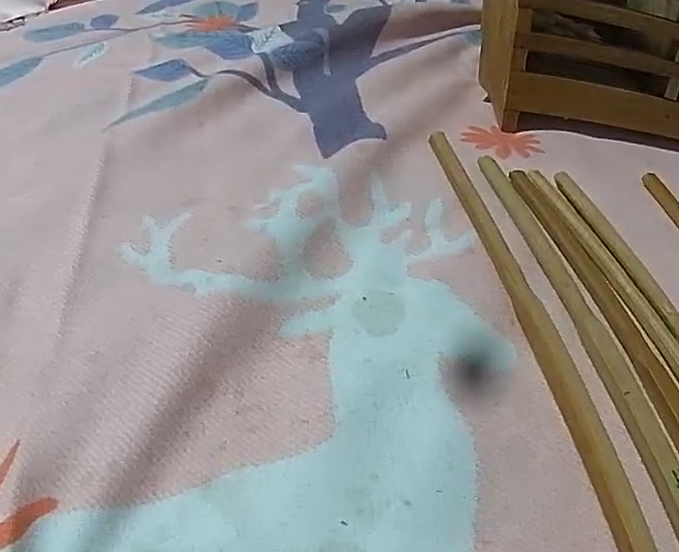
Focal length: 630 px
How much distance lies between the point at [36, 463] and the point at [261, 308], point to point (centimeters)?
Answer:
7cm
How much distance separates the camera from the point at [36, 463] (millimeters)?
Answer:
124mm
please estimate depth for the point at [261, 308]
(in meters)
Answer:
0.16m
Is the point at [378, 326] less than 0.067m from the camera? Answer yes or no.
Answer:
No
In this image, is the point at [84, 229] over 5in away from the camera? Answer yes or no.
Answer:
Yes
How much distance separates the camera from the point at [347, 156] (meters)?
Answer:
0.21m
